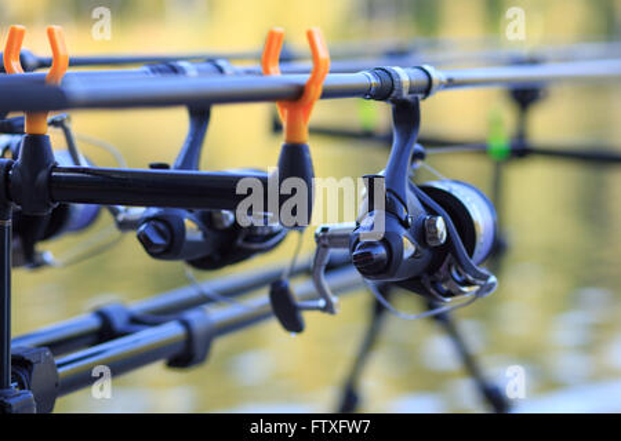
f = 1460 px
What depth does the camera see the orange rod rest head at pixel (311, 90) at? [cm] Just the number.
88.0

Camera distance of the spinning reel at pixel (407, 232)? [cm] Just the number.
99.3

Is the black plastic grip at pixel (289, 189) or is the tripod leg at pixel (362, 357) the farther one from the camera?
tripod leg

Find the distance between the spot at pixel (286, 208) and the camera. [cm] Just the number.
92.7

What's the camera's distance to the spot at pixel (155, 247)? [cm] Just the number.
106.1

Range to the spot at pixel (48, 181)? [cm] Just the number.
95.5

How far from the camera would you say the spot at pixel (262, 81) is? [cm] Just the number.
85.5

